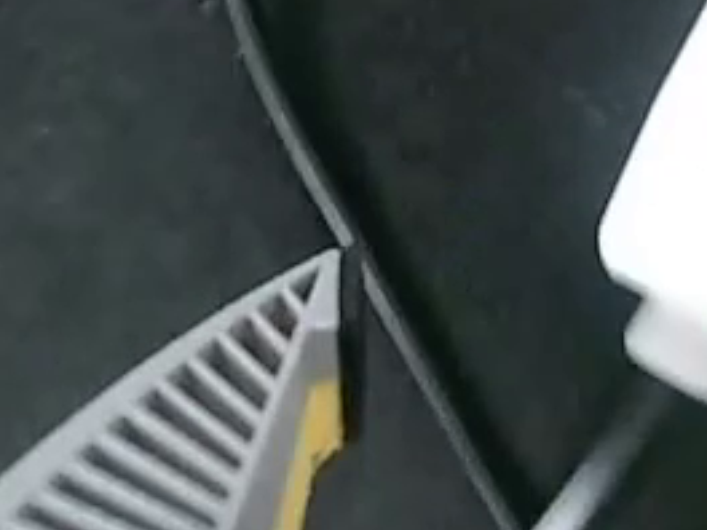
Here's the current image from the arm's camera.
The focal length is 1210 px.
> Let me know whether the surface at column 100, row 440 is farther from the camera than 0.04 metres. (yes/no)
Yes.
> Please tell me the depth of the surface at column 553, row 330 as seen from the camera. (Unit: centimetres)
15
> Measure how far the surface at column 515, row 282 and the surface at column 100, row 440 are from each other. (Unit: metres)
0.06
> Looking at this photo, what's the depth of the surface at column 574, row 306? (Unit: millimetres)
147
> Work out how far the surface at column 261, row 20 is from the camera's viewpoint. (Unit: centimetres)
15
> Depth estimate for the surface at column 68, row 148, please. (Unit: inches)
6
